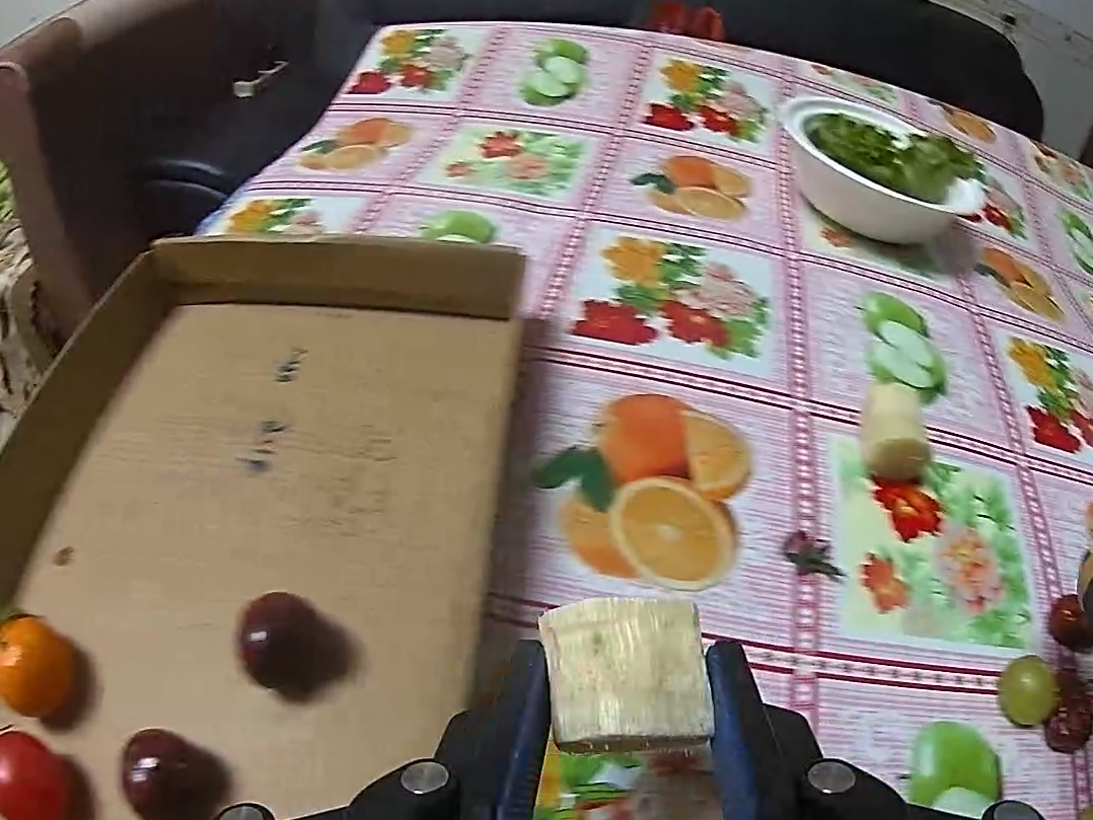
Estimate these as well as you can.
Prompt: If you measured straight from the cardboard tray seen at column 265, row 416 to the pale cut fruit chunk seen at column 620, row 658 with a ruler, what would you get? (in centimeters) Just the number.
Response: 19.7

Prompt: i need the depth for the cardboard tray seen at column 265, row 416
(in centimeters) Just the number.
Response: 22.4

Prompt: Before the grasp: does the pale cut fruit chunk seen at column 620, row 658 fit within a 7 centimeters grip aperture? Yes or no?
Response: Yes

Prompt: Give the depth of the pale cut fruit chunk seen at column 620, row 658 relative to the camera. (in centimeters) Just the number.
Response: 10.6

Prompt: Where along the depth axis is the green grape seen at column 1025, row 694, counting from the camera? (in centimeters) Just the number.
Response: 18.2

